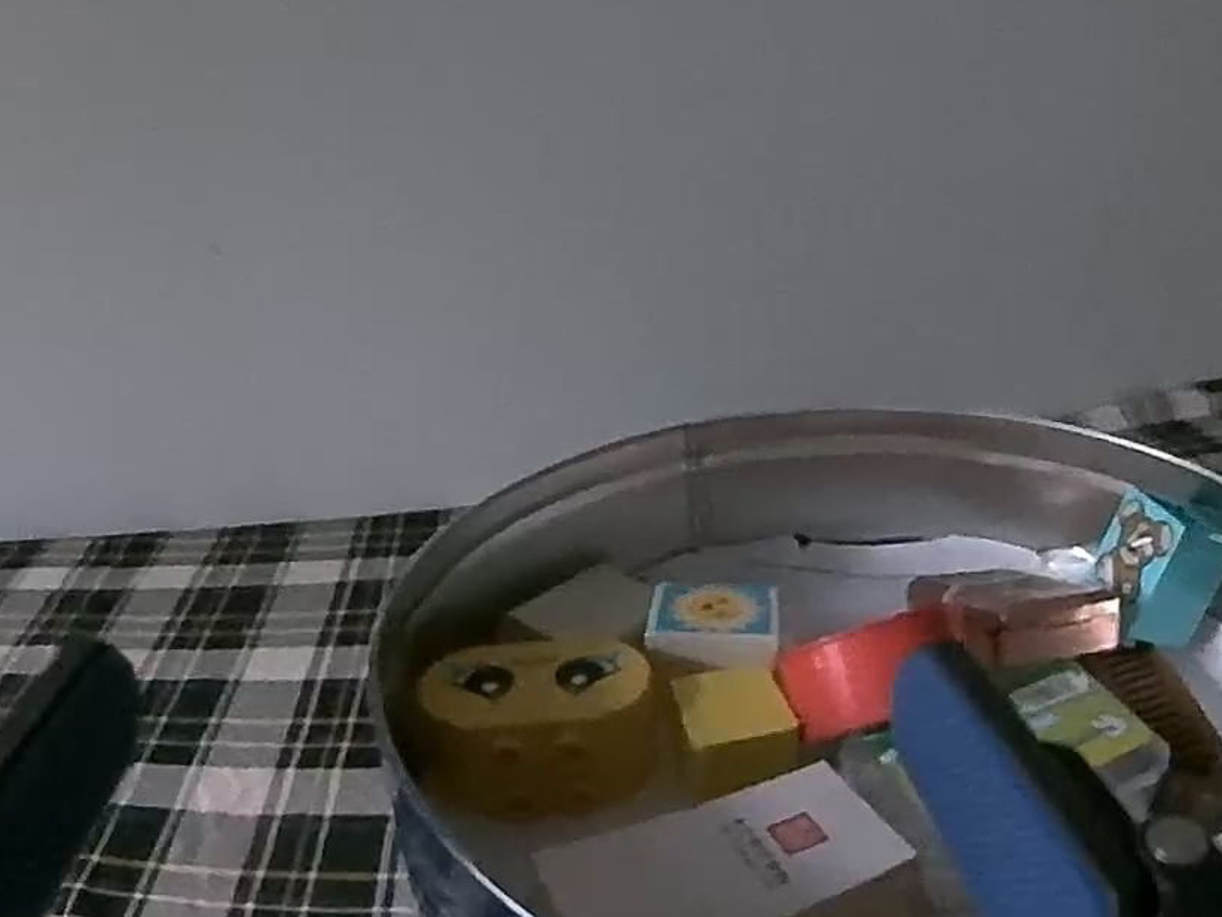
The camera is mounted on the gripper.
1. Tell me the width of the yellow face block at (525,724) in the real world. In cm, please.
about 6.1 cm
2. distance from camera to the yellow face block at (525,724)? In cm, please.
about 21.7 cm
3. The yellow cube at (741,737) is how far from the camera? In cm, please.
about 21.4 cm
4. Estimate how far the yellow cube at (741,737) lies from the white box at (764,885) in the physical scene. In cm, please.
about 5.1 cm
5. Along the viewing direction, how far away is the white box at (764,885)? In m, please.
about 0.165 m
